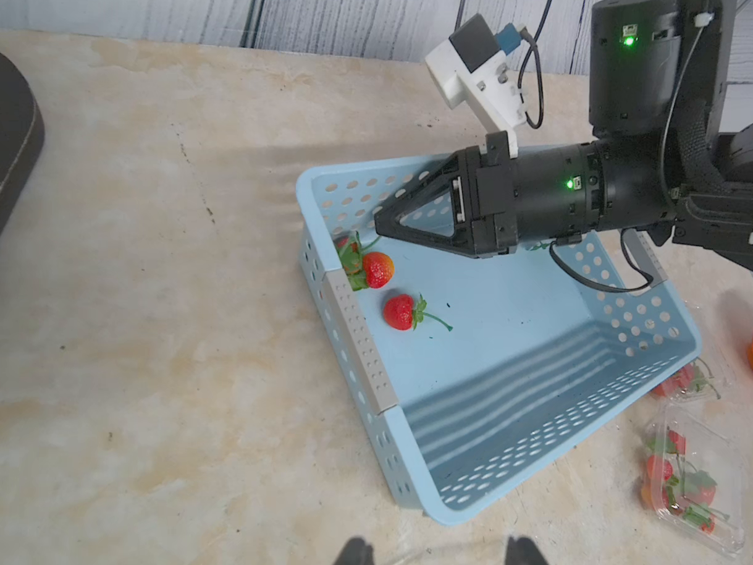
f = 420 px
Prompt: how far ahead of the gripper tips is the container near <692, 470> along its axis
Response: about 22.0 cm

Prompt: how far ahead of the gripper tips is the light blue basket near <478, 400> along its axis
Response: about 20.0 cm

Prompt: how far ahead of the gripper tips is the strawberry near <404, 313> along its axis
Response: about 21.6 cm

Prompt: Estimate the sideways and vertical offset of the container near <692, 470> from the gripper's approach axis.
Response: 25.3 cm to the right; 21.6 cm down

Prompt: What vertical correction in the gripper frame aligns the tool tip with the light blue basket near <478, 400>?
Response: 12.3 cm down

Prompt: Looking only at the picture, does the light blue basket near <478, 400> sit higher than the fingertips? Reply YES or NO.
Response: YES

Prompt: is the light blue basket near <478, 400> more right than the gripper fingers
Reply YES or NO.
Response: YES

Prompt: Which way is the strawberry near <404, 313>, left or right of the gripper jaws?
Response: left

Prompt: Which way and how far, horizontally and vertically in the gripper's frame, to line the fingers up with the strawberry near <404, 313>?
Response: 1.4 cm to the left; 5.8 cm down

